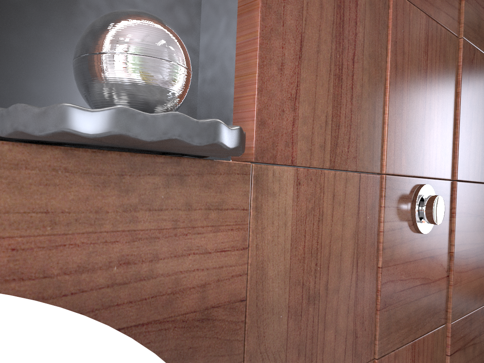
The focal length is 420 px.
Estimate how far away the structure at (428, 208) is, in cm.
81.3
